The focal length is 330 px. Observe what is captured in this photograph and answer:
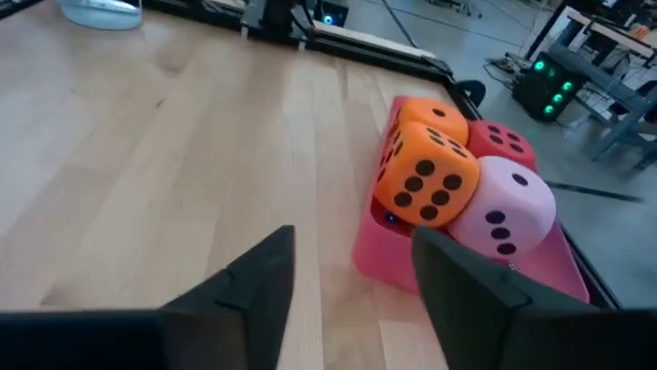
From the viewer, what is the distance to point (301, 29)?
64.0 centimetres

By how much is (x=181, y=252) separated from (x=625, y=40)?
11.932 feet

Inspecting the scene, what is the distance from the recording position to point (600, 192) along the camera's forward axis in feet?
7.757

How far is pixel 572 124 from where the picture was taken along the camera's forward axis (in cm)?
324.7

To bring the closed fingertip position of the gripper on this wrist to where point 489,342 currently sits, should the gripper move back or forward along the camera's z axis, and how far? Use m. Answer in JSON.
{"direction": "back", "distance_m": 0.043}

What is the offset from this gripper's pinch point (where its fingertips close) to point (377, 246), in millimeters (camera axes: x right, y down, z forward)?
(31, 33, 167)

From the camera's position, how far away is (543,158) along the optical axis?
8.292 ft

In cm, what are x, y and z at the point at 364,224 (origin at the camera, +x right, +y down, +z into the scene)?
(3.2, 3.4, 28.2)

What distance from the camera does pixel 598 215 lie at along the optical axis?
2130mm

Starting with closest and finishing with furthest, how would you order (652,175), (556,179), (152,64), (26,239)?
(26,239), (152,64), (556,179), (652,175)

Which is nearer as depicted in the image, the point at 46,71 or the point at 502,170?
the point at 502,170

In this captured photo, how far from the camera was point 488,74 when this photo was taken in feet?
11.769

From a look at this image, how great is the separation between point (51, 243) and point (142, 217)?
6.1 centimetres

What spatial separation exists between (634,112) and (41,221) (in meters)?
3.623

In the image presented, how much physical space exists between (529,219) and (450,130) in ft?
0.398

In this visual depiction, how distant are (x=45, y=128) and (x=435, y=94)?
610 mm

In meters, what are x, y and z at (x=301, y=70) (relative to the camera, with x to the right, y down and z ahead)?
(-0.045, -0.195, 0.571)

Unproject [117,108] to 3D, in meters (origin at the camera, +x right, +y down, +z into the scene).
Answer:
(-0.236, -0.085, 0.371)

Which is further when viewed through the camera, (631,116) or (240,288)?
(631,116)

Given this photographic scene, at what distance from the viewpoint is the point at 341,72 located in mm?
614

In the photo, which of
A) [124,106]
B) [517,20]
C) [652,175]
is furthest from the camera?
[517,20]

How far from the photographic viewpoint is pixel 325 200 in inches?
13.89

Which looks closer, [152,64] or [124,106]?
[124,106]

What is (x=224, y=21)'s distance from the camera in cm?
60.8

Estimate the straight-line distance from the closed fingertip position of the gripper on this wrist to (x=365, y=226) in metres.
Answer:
0.173

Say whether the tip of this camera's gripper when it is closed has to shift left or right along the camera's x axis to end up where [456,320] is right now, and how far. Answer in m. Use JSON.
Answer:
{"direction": "right", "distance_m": 0.020}

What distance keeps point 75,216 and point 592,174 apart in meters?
3.231
